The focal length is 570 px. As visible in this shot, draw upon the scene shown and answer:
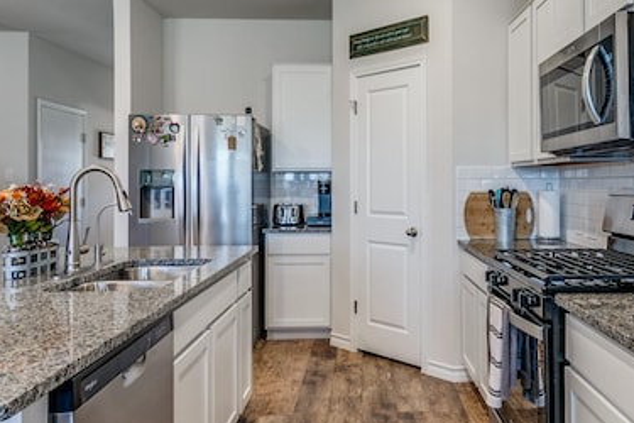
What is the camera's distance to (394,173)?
370 cm

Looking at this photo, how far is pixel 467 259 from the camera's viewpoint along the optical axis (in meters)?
3.08

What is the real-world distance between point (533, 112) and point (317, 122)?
2107mm

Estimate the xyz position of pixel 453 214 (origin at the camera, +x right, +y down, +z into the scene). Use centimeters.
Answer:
(82, 2, 335)

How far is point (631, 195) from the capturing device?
219 cm

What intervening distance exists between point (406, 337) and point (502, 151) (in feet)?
4.36

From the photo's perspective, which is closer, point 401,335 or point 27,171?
point 401,335

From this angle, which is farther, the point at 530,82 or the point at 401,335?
the point at 401,335

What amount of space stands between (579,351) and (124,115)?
12.2ft

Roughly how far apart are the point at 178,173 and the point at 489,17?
2402mm

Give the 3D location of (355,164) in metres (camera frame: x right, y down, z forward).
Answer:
(0.28, -0.33, 3.98)

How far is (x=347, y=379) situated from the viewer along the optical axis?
3539 mm

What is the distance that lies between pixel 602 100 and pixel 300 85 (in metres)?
3.15

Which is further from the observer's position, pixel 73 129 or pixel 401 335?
pixel 73 129

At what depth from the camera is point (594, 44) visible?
5.67 feet

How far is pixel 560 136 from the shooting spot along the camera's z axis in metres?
2.13

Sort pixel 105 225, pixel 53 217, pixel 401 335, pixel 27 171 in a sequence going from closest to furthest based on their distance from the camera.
1. pixel 53 217
2. pixel 401 335
3. pixel 27 171
4. pixel 105 225

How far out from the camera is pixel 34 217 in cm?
211

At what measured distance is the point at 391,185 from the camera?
3.73 meters

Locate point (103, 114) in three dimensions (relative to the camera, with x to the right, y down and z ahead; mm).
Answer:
(-2631, -1243, 7611)

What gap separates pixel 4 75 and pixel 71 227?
4.56 meters

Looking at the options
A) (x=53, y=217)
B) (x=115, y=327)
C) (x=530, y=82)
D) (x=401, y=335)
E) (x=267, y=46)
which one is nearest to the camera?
(x=115, y=327)

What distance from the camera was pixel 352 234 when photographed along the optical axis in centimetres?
404
